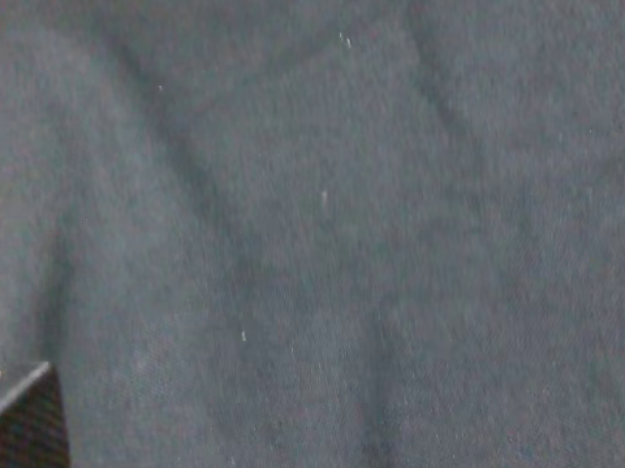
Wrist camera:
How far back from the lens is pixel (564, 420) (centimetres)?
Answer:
approx. 34.5 cm
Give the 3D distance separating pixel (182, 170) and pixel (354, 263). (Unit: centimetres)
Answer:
approx. 11.6 cm
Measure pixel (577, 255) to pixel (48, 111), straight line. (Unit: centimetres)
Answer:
approx. 31.7 cm
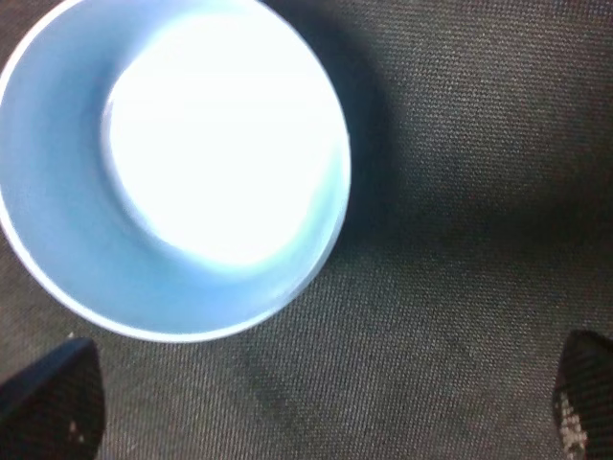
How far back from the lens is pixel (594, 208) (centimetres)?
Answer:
approx. 23.4 cm
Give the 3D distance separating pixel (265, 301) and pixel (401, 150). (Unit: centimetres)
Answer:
approx. 8.3 cm
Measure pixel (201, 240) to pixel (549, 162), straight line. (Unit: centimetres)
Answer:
approx. 14.3 cm
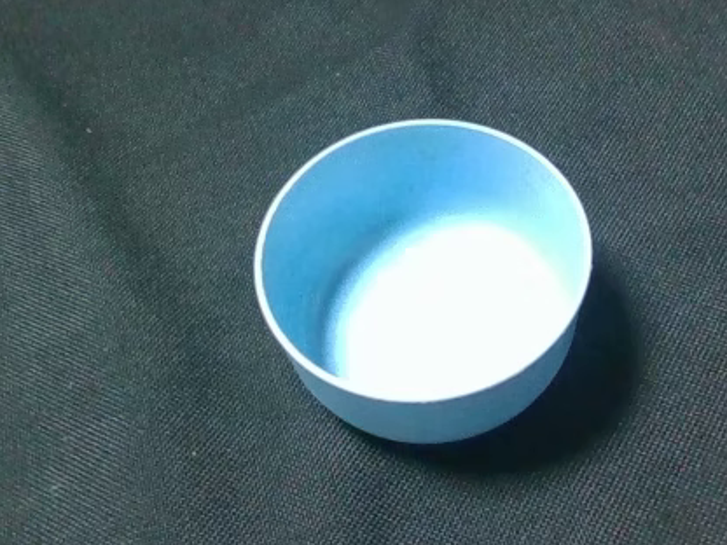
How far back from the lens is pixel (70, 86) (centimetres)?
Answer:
approx. 49.5 cm
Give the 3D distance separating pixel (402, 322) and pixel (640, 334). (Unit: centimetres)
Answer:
approx. 8.6 cm
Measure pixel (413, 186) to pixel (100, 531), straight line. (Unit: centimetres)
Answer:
approx. 17.3 cm
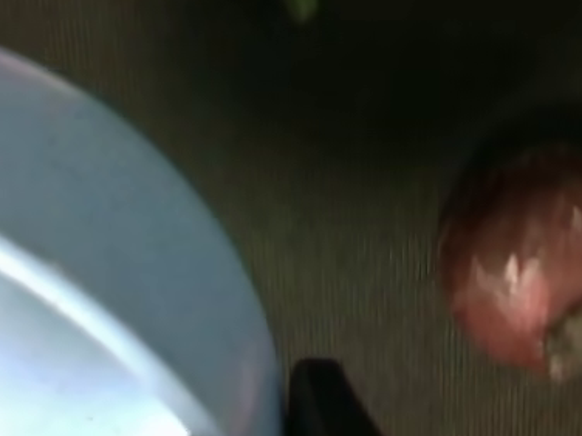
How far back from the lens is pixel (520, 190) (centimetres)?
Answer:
approx. 23.8 cm
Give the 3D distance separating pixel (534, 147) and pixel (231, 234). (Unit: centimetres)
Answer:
approx. 9.2 cm
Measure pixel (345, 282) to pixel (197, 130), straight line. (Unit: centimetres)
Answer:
approx. 6.4 cm
